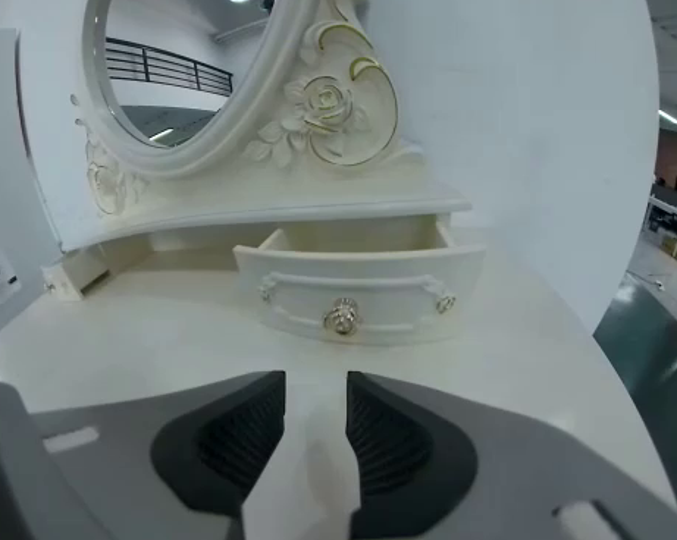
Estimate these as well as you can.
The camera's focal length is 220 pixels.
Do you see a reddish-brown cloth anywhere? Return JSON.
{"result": false}

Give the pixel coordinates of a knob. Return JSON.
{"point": [345, 319]}

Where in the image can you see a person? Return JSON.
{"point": null}

